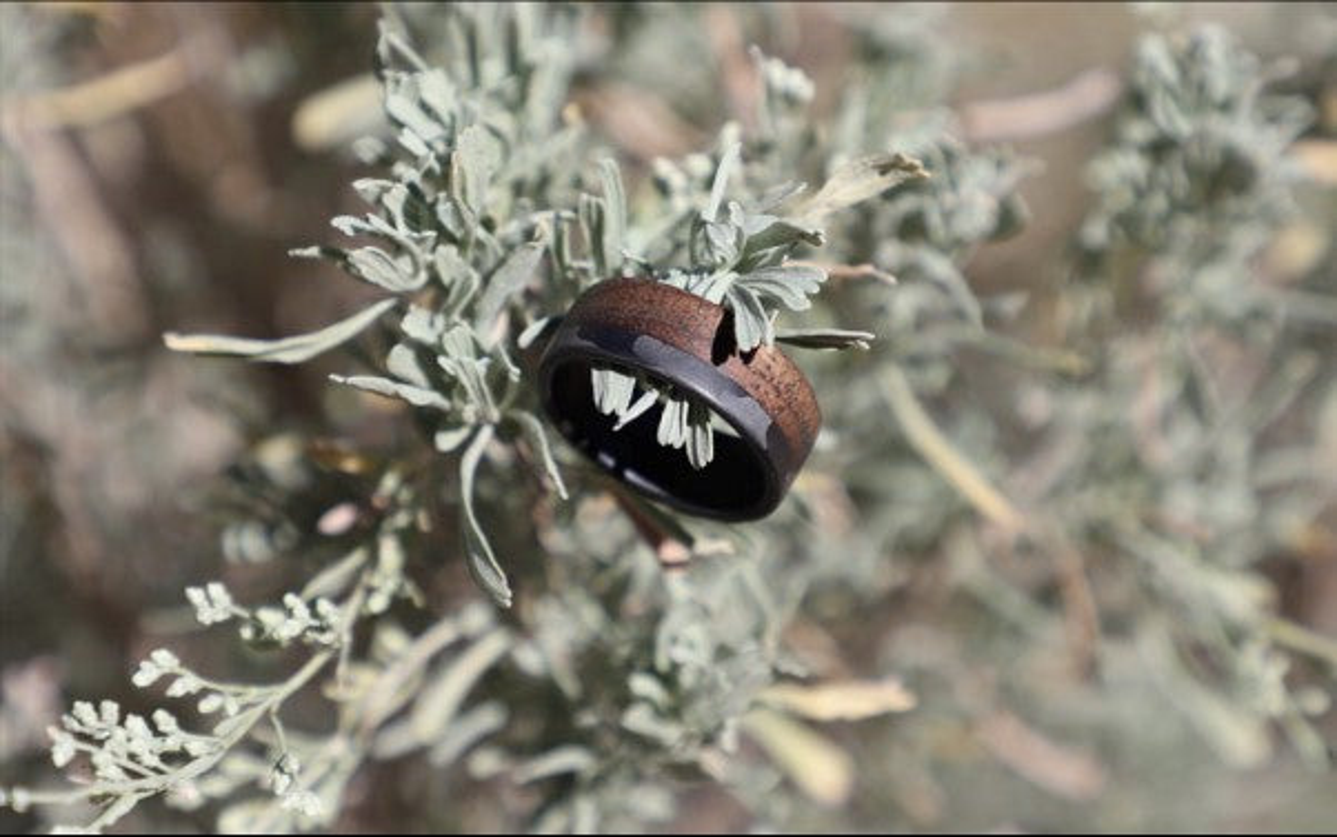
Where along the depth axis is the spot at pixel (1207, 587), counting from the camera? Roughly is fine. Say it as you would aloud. twenty-five centimetres
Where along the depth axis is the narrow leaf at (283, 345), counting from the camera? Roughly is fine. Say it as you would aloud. nineteen centimetres
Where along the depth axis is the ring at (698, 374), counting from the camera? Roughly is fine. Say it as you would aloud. seventeen centimetres
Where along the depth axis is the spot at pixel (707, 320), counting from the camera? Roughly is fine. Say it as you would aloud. seventeen centimetres
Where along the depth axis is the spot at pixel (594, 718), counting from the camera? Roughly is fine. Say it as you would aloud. twenty-two centimetres
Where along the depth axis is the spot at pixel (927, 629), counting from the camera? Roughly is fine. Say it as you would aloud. twenty-eight centimetres
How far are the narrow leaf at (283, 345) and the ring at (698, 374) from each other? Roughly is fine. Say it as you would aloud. four centimetres
